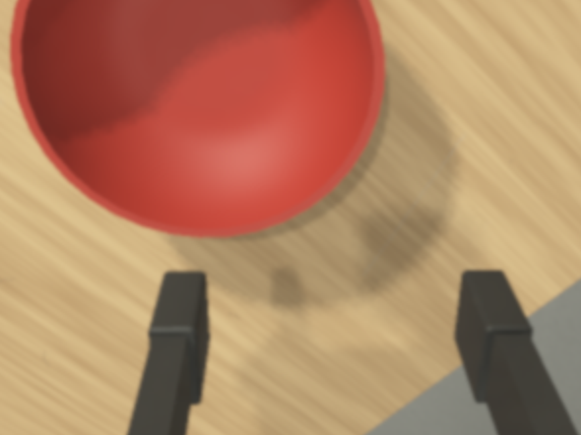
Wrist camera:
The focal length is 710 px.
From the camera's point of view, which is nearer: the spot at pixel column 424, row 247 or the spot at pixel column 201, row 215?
The spot at pixel column 201, row 215.
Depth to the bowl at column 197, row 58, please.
218 mm.
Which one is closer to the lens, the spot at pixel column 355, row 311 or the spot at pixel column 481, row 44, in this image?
The spot at pixel column 481, row 44.
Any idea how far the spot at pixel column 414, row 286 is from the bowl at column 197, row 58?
117 mm.
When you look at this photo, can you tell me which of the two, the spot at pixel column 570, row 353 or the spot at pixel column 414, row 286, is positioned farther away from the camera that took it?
The spot at pixel column 570, row 353.
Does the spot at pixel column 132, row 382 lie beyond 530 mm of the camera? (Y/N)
N.
